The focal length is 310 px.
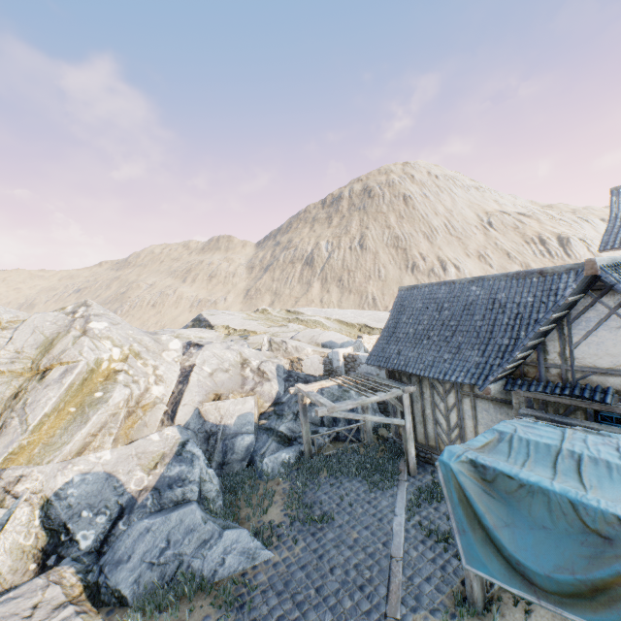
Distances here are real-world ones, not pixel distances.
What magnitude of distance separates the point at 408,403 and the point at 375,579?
496 cm

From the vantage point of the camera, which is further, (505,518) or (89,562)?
(89,562)

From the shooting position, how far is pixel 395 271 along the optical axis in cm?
6644

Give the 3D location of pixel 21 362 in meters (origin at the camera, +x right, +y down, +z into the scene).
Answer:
(-11.38, 2.05, 12.24)

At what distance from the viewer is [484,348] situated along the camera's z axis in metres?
9.48

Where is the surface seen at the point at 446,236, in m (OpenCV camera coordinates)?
(31.48, -17.14, 71.69)

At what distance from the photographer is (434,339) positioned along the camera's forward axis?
11.1 m

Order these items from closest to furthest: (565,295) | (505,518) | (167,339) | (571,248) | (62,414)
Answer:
(505,518) → (565,295) → (62,414) → (167,339) → (571,248)

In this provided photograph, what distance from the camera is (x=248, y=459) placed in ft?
42.3

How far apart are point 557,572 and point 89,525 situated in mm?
10681

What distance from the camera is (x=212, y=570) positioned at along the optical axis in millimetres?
7488

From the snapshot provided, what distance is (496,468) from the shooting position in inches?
205

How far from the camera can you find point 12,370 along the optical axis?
1200cm

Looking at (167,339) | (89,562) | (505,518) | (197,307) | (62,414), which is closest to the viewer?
(505,518)

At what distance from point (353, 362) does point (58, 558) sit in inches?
542

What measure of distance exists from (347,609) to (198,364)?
11.7 metres

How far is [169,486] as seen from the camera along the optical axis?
31.8 ft

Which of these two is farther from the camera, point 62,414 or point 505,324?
point 62,414

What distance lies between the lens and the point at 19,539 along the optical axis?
8227 mm

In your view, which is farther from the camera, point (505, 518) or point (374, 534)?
point (374, 534)

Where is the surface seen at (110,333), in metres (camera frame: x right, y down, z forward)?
(-9.03, 1.03, 14.00)

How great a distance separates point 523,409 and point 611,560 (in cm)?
400

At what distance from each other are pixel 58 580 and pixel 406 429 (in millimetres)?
9942
